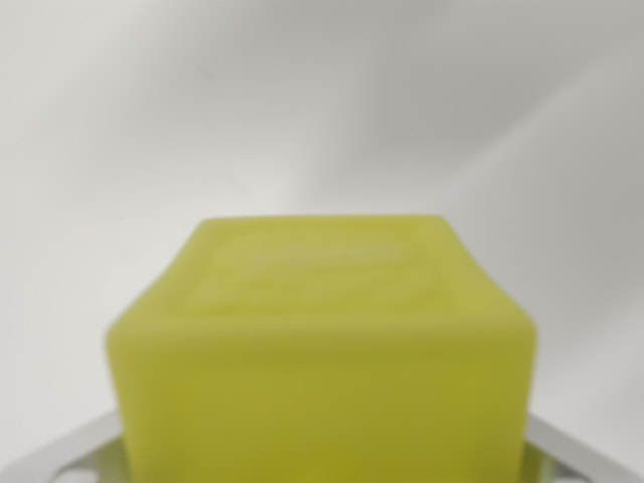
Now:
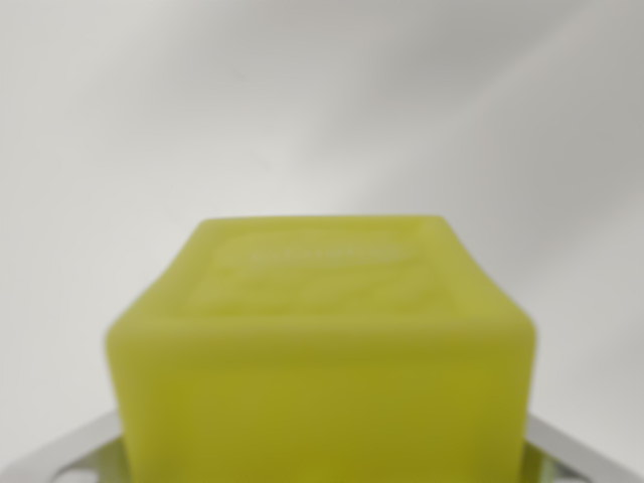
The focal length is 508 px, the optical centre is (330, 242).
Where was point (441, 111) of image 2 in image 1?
[473, 120]
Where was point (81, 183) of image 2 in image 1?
[5, 214]
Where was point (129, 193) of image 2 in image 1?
[68, 227]
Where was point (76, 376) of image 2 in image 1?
[13, 450]
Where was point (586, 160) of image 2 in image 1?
out of view
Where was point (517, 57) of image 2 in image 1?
[575, 50]
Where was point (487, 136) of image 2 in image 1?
[533, 153]
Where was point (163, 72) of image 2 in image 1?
[107, 71]
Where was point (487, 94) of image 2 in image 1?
[534, 98]
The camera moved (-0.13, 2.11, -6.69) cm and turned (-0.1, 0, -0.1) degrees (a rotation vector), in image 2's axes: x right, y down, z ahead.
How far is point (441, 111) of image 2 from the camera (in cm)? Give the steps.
Match in image 1: (473, 120)
Lens distortion: small
Corrected for the turn = (473, 120) rotated by (0.1, 0, 0.1) degrees = (473, 119)
Shift in x = 473 - 441 = 32 px
Pixels from centre = 473 - 330 = 143 px
Depth = (focal length * move right - pixels from centre * move ahead) / shift = (508 * (-0.13) - 143 * (-6.69)) / 32 = (-66.04 - (-956.67)) / 32 = 890.63 / 32 = 27.8 cm
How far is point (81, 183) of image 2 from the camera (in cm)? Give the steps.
Match in image 1: (5, 214)
Lens distortion: small
Corrected for the turn = (5, 214) rotated by (0.1, 0, 0.1) degrees = (5, 213)
Shift in x = 5 - 81 = -76 px
Pixels from centre = 5 - 330 = -325 px
Depth = (focal length * move right - pixels from centre * move ahead) / shift = (508 * (-0.13) - (-325) * (-6.69)) / (-76) = (-66.04 - 2174.25) / (-76) = -2240.29 / (-76) = 29.5 cm
